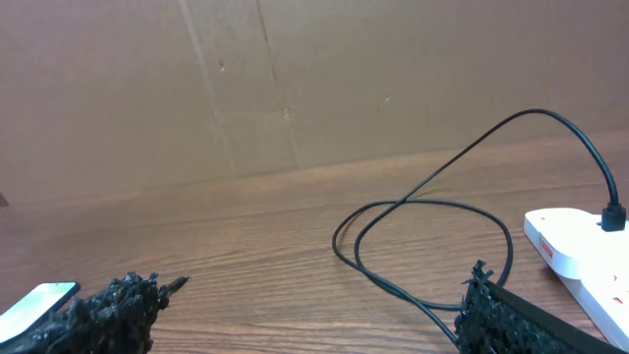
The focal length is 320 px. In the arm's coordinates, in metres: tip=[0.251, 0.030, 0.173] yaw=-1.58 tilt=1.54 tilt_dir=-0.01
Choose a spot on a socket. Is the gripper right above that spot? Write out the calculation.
Socket: at (580, 250)
Where the gripper would land: below the picture
Error right in the picture ~ 0.194 m
Error up in the picture ~ 0.135 m
Picture right, in the arm's axes = (cos(yaw), sin(yaw)) = (cos(-1.58), sin(-1.58)) = (-0.009, -1.000)
Picture up, in the arm's axes = (-sin(yaw), cos(yaw)) = (1.000, -0.009)
Move = error right * picture right + error up * picture up = 0.194 * (-0.009, -1.000) + 0.135 * (1.000, -0.009) = (0.133, -0.195) m
Goal = tip + move = (0.251, 0.030) + (0.133, -0.195) = (0.384, -0.165) m
Length of the move = sqrt(0.133**2 + (-0.195)**2) = 0.236 m
Lined up (within 0.02 m)? 0.236 >= 0.02, so no
